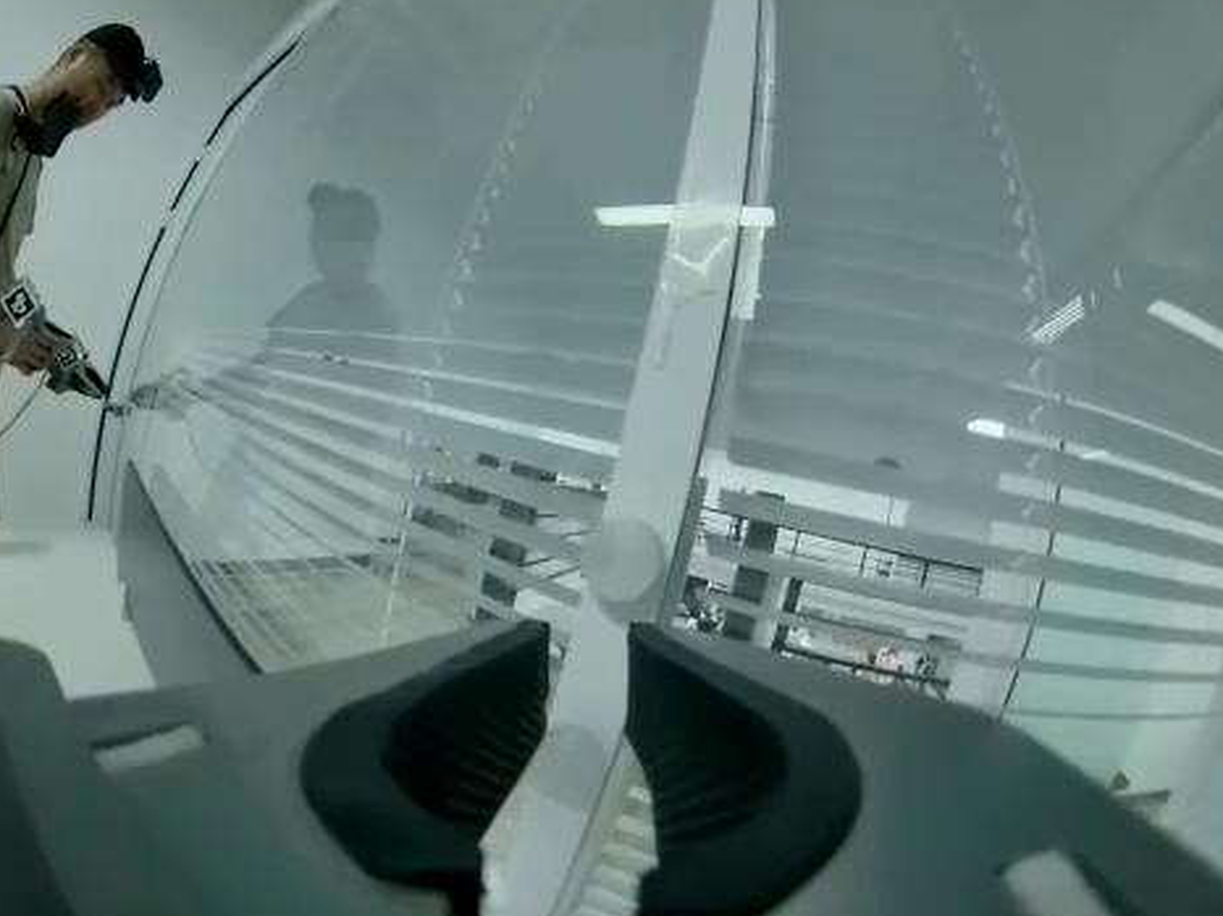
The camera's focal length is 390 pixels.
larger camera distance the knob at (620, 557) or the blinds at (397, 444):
blinds
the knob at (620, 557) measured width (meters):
0.030
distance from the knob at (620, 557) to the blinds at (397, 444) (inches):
7.1
